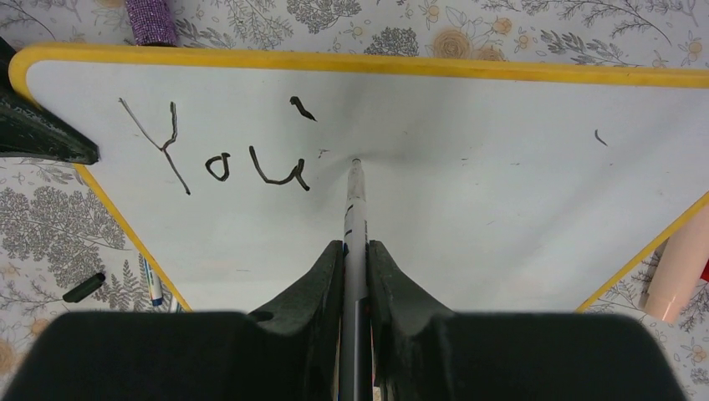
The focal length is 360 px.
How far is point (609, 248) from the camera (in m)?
0.238
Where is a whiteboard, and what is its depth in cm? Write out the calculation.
Pixel: (515, 208)
Edge pixels: (99, 184), (687, 207)
Apparent span = sqrt((687 - 99)^2 + (207 - 184)^2) = 588 px
True span ≈ 33.8 cm
Depth = focal length * true span / apparent span = 360 * 33.8 / 588 = 20.7 cm
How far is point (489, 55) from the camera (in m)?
0.370
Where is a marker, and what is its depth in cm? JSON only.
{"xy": [158, 301], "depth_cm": 36.8}
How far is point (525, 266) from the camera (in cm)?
25.6
